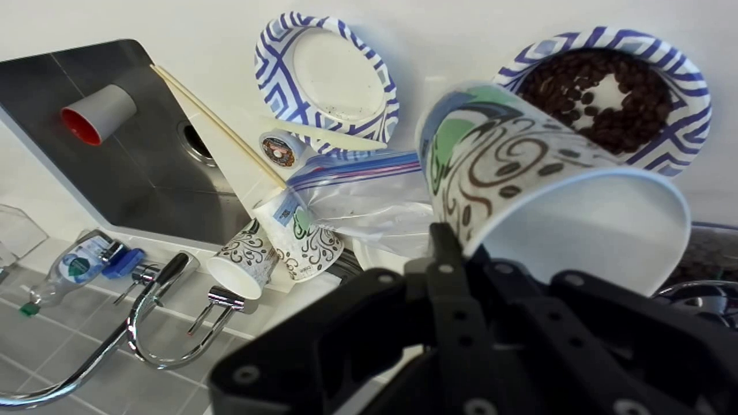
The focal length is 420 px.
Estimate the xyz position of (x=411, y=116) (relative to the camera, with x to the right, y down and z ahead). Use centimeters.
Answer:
(3.9, -9.1, 41.2)

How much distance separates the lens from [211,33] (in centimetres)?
44.9

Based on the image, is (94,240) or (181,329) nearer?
(181,329)

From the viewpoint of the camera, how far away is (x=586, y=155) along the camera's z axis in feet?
0.452

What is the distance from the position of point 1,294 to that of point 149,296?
70.9cm

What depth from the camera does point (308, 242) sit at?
1.810ft

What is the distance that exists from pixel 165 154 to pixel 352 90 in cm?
75.8

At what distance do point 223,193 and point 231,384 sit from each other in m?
1.001

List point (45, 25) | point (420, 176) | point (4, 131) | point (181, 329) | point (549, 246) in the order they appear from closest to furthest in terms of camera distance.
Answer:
point (549, 246) < point (420, 176) < point (45, 25) < point (181, 329) < point (4, 131)

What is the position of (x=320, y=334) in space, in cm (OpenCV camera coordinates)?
(-1.2, 2.9, 9.7)

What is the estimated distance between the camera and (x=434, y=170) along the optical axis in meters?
0.190

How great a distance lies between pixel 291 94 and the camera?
0.440 m

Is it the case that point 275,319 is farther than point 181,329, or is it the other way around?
point 181,329

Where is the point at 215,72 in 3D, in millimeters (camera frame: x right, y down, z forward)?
(-181, -157, 488)

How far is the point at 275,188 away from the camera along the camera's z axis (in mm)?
586

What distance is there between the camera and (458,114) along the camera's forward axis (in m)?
0.193

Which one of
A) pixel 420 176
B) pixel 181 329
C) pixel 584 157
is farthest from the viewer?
pixel 181 329

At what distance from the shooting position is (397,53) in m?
0.373

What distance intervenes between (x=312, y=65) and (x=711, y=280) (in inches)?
14.42

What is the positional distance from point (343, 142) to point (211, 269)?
30.4 cm

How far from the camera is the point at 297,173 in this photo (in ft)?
1.654

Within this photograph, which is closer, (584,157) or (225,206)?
(584,157)

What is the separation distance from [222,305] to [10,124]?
0.586m
